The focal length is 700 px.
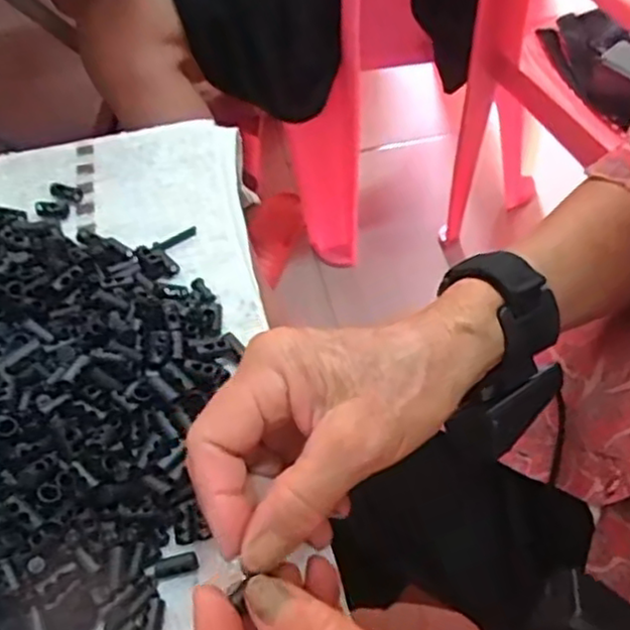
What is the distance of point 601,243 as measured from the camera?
33.5 centimetres

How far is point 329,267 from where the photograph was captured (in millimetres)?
1106

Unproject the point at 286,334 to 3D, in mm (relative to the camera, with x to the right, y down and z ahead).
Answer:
(-9, 8, 273)

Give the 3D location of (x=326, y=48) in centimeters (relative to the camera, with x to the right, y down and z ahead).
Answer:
(1.9, -30.1, 83.7)

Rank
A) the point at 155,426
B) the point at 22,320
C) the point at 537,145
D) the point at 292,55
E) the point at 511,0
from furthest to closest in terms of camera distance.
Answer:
the point at 537,145 > the point at 292,55 > the point at 511,0 > the point at 22,320 > the point at 155,426

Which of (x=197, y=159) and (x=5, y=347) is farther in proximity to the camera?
(x=197, y=159)

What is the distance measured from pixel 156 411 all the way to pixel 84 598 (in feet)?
0.31

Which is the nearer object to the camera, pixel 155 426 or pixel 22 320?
pixel 155 426

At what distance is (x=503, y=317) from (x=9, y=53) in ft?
3.84

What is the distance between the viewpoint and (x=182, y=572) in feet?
1.07

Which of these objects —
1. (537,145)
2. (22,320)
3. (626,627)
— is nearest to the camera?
(626,627)

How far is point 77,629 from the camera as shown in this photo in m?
0.31

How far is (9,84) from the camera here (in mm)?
1274

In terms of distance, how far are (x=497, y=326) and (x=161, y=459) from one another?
174 mm

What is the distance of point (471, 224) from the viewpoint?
3.599 ft

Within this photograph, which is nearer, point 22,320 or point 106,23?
point 22,320

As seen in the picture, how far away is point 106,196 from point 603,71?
1.921 feet

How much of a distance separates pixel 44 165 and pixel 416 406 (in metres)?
0.33

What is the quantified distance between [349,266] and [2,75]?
25.99 inches

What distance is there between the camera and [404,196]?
126.1cm

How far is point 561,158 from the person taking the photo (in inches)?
43.56

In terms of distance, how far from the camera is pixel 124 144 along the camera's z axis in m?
0.49

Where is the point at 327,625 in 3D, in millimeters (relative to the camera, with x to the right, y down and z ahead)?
(5, 110, 240)
